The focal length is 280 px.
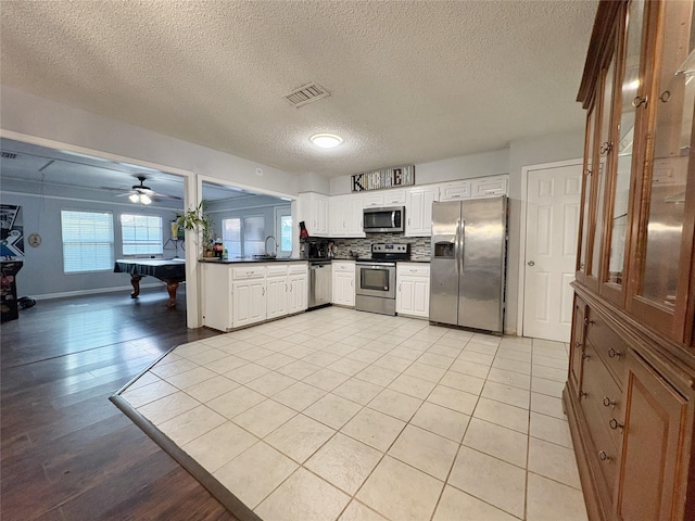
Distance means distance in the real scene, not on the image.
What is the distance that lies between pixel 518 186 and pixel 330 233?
322cm

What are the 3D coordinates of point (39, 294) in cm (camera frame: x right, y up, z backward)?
(-639, -71, -582)

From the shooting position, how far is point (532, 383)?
236 cm

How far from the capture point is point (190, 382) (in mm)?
2334

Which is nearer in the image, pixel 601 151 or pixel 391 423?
pixel 601 151

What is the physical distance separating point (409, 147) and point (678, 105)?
3.23m

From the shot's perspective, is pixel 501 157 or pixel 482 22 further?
pixel 501 157

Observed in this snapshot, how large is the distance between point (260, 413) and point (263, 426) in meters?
0.15

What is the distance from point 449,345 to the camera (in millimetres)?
3271

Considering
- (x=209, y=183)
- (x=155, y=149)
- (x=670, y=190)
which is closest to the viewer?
(x=670, y=190)

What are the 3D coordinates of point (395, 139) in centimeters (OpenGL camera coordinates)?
(61, 153, -355)

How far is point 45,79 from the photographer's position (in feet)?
7.61

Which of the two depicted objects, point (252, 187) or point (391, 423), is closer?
point (391, 423)

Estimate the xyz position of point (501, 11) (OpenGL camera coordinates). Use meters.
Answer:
(0.89, 1.45, -1.63)

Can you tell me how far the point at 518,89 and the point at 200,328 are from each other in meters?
4.53

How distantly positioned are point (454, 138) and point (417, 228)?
1522 mm

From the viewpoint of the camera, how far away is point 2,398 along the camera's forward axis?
205 cm

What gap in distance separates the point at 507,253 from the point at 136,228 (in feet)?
28.1

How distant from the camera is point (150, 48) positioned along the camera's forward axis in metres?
1.93

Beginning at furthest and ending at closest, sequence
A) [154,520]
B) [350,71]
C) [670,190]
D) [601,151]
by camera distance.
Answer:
[350,71] → [601,151] → [154,520] → [670,190]

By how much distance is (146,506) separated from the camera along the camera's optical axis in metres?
1.24

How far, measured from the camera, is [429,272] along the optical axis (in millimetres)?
4273

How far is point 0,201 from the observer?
214 inches
